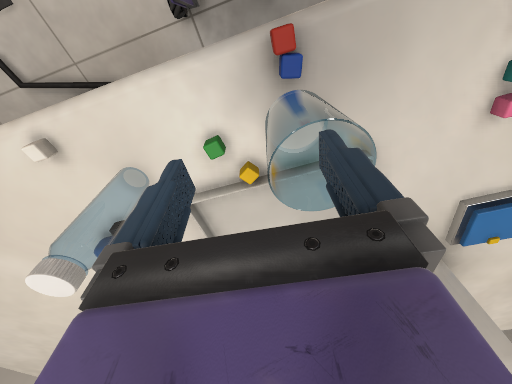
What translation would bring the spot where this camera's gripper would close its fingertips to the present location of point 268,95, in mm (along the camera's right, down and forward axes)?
(18, -94, 100)

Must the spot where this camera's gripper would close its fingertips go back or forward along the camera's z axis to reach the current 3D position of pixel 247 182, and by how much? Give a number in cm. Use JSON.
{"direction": "forward", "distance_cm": 15.0}

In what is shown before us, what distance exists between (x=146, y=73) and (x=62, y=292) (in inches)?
9.31

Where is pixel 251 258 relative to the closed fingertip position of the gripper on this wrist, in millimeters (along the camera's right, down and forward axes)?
(2, 41, -91)

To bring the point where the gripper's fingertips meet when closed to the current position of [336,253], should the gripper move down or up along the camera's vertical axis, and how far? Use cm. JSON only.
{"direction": "down", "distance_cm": 3.8}

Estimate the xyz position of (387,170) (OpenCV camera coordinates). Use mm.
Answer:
(200, -33, 321)

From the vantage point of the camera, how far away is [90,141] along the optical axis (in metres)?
0.281

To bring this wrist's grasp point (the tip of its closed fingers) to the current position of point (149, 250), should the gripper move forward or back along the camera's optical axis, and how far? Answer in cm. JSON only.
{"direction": "back", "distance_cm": 8.0}

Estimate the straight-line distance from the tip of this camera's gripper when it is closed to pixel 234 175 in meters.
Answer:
0.170

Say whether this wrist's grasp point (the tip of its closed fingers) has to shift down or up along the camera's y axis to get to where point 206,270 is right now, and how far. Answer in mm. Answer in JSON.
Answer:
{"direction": "down", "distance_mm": 44}

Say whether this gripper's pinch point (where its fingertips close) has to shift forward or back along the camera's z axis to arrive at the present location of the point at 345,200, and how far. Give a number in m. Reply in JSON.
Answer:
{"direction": "back", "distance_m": 0.045}

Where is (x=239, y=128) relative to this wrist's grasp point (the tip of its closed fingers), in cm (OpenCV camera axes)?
(-1.9, -6.2, 12.4)

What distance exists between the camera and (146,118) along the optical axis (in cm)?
26.5

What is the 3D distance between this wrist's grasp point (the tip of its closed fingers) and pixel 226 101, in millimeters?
140

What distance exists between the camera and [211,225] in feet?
1.241

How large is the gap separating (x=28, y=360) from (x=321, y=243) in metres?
1.321

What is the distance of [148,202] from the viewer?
0.112 metres

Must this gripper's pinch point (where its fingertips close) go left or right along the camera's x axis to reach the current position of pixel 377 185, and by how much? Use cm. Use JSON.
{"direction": "right", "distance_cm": 5.3}

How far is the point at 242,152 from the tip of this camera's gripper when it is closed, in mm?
150
